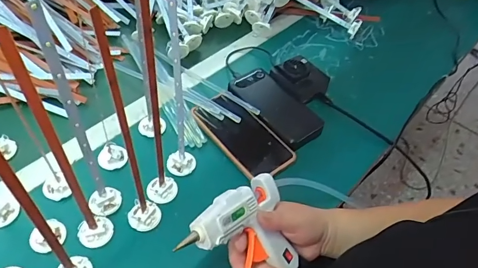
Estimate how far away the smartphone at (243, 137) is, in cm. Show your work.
Opposite edges: (212, 98), (283, 170)
True span across the line of sight ≈ 14.9 cm
Apparent span = √((283 − 212)² + (170 − 98)²) = 101 px
Focal length ≈ 380 px
Distance = focal length × true span ÷ apparent span = 380 × 14.9 ÷ 101 = 56.1 cm
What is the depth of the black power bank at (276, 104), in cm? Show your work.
Opposite edges: (244, 75), (314, 139)
True span across the line of sight ≈ 14.9 cm
Apparent span = √((314 − 244)² + (139 − 75)²) = 95 px
Distance = focal length × true span ÷ apparent span = 380 × 14.9 ÷ 95 = 59.6 cm
